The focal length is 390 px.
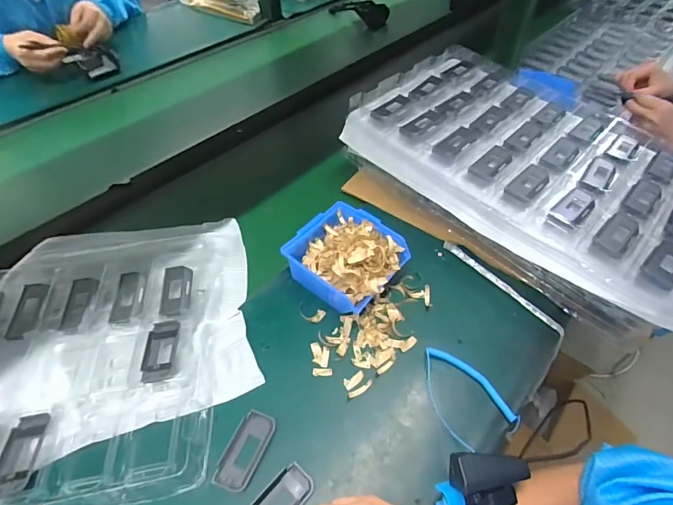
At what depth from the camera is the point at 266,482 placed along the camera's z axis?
412 mm

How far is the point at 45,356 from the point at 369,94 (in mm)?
563

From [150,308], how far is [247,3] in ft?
3.25

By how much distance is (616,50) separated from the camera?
3.367ft

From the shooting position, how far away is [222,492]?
406 millimetres

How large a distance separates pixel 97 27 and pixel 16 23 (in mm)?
169

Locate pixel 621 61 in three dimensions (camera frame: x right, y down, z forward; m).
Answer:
(0.776, -0.518, 0.980)

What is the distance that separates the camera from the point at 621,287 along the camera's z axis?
16.76 inches

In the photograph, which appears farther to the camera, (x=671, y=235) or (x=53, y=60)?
(x=53, y=60)

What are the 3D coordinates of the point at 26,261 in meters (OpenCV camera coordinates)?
(-0.425, 0.013, 0.594)

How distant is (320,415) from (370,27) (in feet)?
3.65

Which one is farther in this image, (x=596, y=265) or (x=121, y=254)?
(x=121, y=254)

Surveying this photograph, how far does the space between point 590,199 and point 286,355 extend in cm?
43.8

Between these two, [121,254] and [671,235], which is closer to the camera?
[671,235]

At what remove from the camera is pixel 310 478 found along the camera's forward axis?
16.12 inches

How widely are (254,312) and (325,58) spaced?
878 millimetres

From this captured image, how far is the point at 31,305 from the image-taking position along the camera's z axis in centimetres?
54.6

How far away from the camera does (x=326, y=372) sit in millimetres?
479

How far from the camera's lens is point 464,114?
0.60 metres

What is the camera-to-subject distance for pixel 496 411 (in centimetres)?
44.2

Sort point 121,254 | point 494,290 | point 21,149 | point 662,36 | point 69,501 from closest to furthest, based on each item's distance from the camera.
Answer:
point 69,501, point 494,290, point 121,254, point 21,149, point 662,36

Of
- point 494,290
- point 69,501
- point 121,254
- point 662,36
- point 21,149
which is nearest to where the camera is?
point 69,501

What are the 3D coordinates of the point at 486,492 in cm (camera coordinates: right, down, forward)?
(13.5, 21.5, 33.6)
